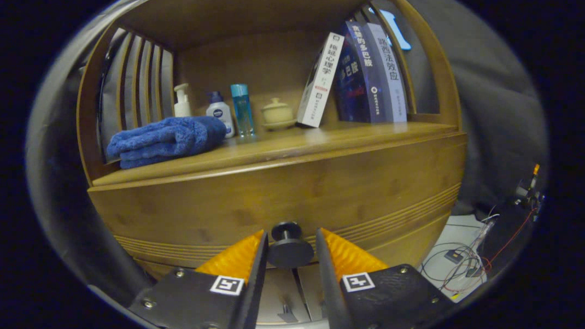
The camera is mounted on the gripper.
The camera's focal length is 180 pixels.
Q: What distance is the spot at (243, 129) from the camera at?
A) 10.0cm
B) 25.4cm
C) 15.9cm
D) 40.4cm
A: D
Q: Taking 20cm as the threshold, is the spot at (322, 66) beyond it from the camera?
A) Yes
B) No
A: A
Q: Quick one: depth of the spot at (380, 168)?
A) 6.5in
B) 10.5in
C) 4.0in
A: A
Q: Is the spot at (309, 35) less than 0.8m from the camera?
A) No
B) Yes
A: B
